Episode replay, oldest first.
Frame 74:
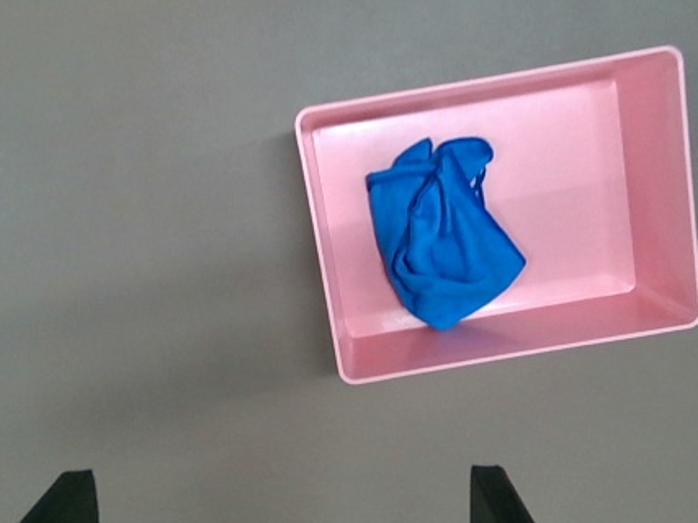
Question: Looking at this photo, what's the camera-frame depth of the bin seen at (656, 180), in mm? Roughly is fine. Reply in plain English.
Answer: The estimated depth of the bin seen at (656, 180) from the camera is 581mm.

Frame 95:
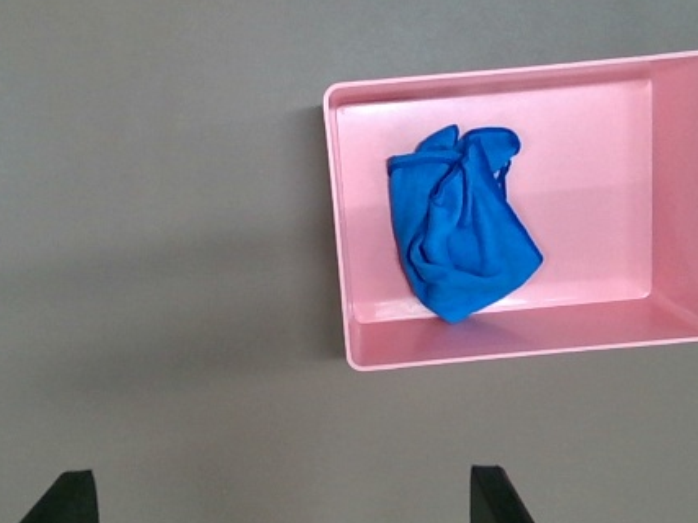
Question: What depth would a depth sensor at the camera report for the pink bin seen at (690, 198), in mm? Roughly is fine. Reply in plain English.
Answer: The camera sees the pink bin seen at (690, 198) at a depth of 564mm.

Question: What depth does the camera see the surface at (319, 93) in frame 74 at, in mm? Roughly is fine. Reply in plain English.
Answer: The distance from the camera to the surface at (319, 93) in frame 74 is 612mm.

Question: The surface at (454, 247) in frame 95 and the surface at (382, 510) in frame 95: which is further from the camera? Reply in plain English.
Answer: Ranking the surface at (454, 247) in frame 95 and the surface at (382, 510) in frame 95 by depth, the farther comes out as the surface at (382, 510) in frame 95.

